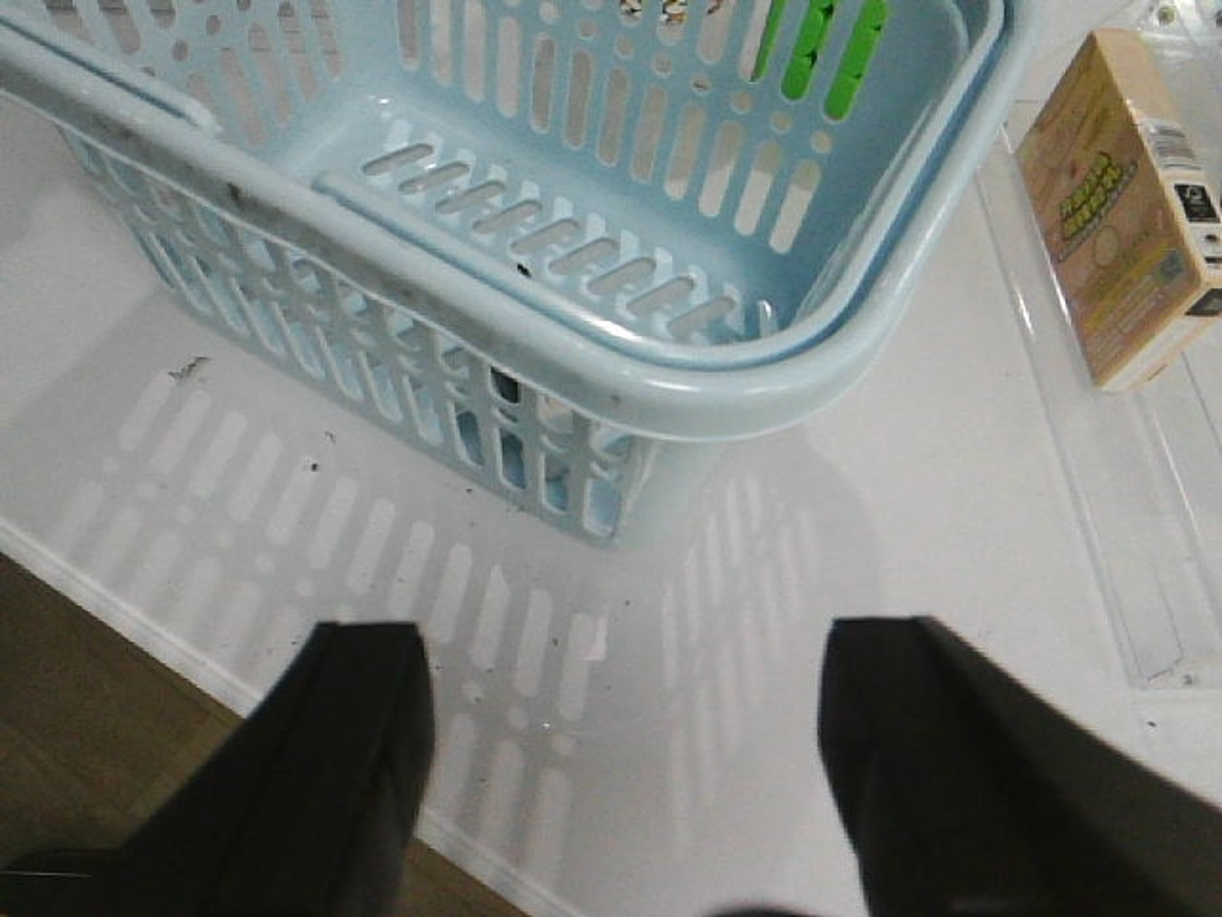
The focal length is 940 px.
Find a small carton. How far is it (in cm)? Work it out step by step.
Location: (1117, 182)
Edge pixels: (1075, 58), (1177, 355)
Size in pixels = √((1177 − 1075)² + (355 − 58)²) = 314 px
Actual size ≈ 15.6 cm
Depth = focal length × actual size / size in pixels = 940 × 15.6 / 314 = 46.7 cm
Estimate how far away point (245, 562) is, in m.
0.377
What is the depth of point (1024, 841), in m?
0.079
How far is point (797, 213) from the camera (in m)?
0.448
